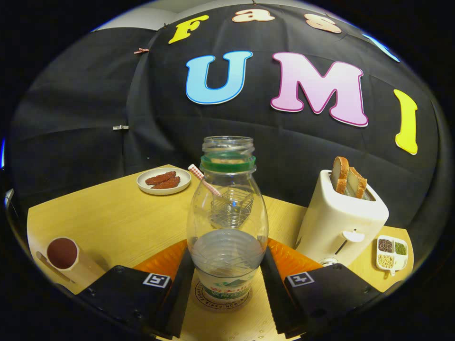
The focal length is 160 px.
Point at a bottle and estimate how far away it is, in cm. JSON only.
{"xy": [227, 223], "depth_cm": 8.9}
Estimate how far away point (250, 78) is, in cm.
45.9
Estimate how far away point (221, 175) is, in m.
0.088
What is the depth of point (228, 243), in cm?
8.9
